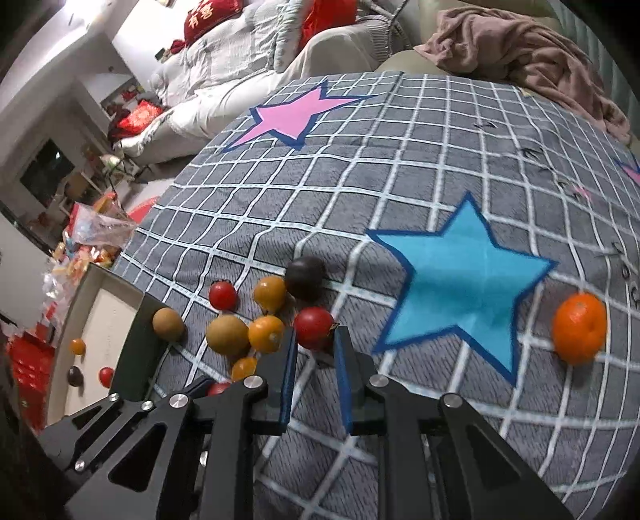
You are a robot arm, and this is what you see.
I'd like to know the distance between the point at column 165, row 363 and the point at column 104, row 247. [m] Tell me briefly. -> About 0.744 metres.
I'd like to know the distance between the point at column 287, row 152 and the point at column 362, row 171. [m] Tell me briefly. -> About 0.101 metres.
I'd like to know the distance between the point at column 435, row 105 and the point at column 367, row 239. [m] Tell me briefly. -> About 0.228 metres.
Estimate depth: the point at column 287, row 152. [m] Tell me briefly. -> Around 0.250 metres.
Is the point at column 367, row 239 nearer the camera than the point at column 435, row 105, or is it the reverse? Tell me briefly. -> Going with the point at column 367, row 239.
When you look at this picture and think about how far things are from the camera, which would you say is nearer, the point at column 362, row 171 or the point at column 104, row 247? Tell me briefly. -> Closer: the point at column 362, row 171
I want to know how far the point at column 303, row 191 is from the camera. [m] Tell me briefly. -> Estimated at 0.206 metres.
what is distance of the point at column 165, row 363 to the camera
[m] Answer in a sentence. -> It's 0.164 metres away.
